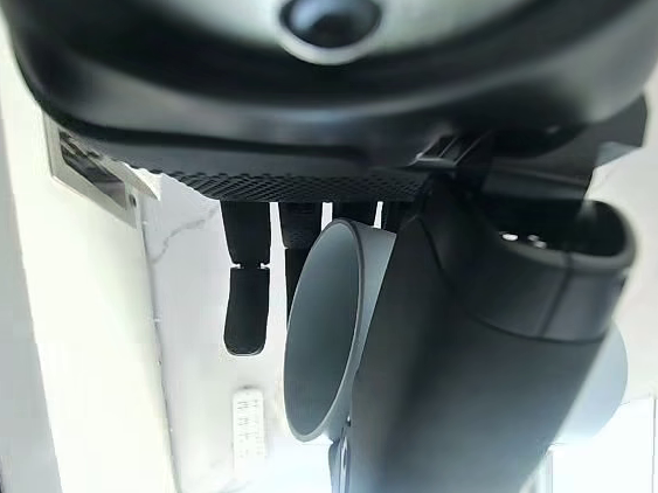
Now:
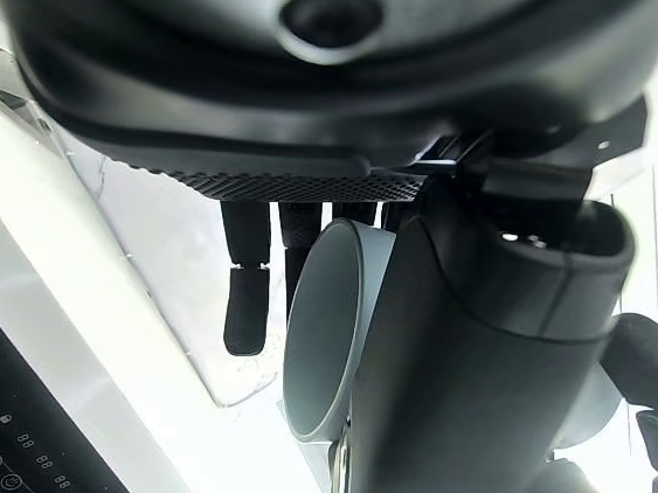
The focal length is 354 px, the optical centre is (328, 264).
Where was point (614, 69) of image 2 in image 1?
on the gripper
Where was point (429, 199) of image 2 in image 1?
on the gripper
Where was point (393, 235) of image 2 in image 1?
on the gripper
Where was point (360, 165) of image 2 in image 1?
on the gripper
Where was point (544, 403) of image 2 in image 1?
on the gripper
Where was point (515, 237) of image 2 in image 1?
on the gripper
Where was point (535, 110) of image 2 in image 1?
on the gripper
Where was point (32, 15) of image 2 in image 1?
on the gripper
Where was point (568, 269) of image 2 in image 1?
on the gripper
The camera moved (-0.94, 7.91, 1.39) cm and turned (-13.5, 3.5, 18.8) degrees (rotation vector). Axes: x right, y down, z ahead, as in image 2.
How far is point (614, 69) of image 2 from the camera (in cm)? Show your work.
Match in image 1: it moves with the camera, so can't triangulate
Depth by eye ≈ 4.4 cm
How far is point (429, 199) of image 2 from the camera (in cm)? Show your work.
Match in image 1: it moves with the camera, so can't triangulate
Depth by eye ≈ 6.1 cm
